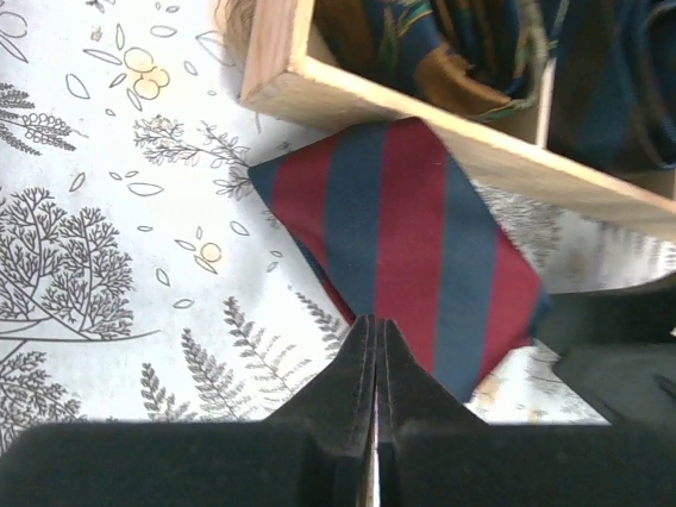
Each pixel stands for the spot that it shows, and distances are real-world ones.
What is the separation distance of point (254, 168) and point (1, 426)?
11.7 cm

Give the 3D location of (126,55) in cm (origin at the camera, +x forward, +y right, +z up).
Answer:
(18.6, -7.3, 6.9)

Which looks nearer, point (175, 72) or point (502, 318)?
point (502, 318)

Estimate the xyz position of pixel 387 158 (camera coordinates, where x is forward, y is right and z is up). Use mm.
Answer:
(172, 17, 32)

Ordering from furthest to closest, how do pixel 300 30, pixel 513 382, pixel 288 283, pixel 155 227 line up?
pixel 513 382, pixel 288 283, pixel 155 227, pixel 300 30

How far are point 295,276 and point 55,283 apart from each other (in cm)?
8.4

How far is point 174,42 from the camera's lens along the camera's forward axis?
193 mm

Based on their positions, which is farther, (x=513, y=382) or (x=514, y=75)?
(x=513, y=382)

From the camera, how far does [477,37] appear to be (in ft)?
0.644

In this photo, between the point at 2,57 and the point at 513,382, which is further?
the point at 513,382

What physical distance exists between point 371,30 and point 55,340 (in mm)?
149

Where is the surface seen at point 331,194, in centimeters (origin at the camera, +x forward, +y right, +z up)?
(17.3, -0.2, 2.0)

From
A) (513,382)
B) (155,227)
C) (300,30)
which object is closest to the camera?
(300,30)

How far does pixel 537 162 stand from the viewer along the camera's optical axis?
210mm

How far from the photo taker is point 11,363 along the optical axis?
0.171 m

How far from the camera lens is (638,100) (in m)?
0.209

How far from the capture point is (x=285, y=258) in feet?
0.693

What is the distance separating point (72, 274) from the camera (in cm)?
17.9

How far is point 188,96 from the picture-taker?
195mm

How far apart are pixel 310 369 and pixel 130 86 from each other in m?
0.126

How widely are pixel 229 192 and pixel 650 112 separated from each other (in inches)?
7.00

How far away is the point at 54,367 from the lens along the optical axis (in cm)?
17.6
